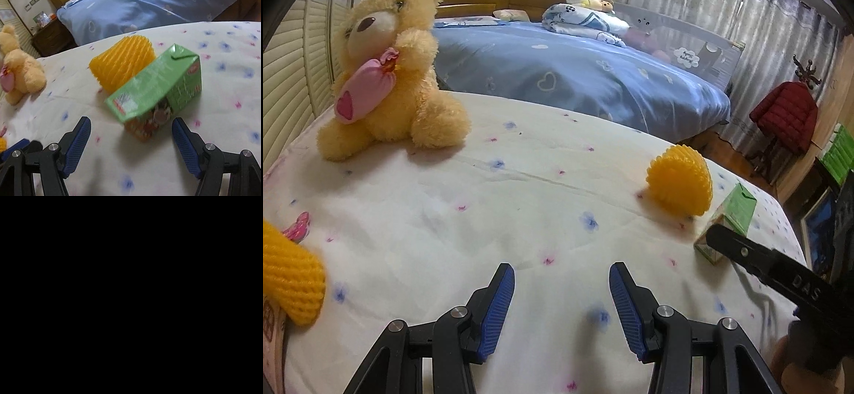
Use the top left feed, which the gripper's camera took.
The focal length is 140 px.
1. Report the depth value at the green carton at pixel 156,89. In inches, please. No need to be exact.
4 in.
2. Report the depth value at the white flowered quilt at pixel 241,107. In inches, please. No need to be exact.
4 in.
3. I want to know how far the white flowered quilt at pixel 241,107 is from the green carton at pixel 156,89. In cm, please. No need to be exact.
9 cm.
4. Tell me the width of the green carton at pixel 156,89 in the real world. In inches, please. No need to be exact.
2 in.
